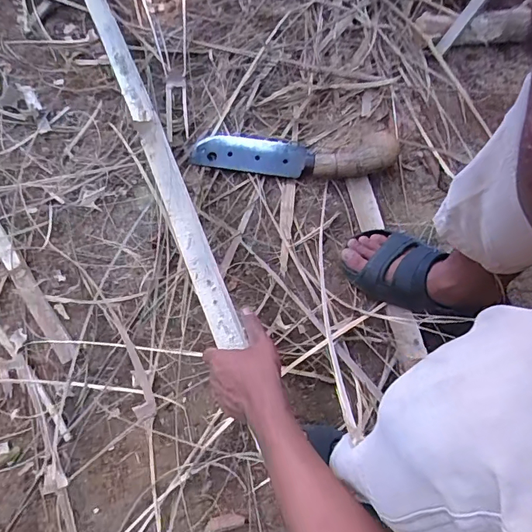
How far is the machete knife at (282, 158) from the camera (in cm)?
81.0
